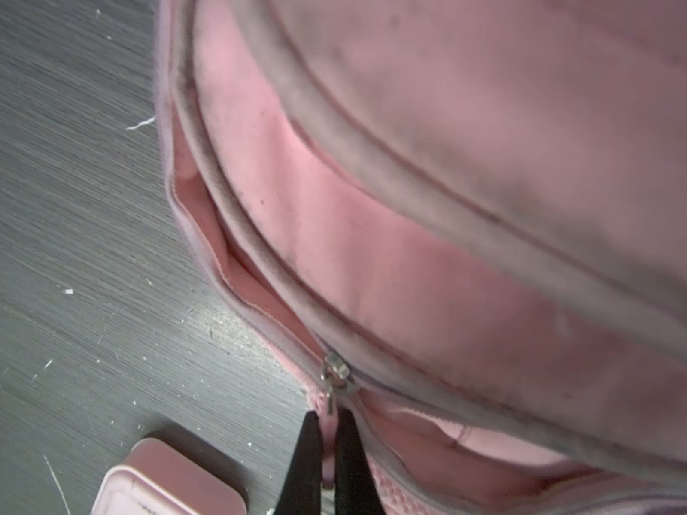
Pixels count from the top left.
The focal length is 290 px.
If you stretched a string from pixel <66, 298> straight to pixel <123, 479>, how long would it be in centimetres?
11.2
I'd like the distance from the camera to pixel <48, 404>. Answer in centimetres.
19.8
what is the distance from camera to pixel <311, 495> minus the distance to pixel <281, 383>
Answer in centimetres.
-11.0
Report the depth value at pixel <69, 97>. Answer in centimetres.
15.8
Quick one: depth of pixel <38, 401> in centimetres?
19.8
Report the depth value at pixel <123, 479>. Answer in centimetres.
16.3
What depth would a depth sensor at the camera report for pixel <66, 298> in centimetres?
18.1
